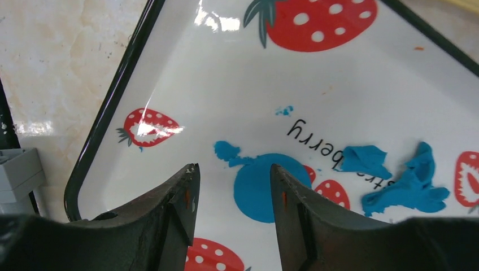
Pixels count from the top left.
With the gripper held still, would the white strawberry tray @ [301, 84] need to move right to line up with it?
no
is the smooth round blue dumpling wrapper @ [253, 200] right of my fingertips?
yes
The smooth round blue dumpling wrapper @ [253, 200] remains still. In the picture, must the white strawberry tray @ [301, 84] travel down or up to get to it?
down
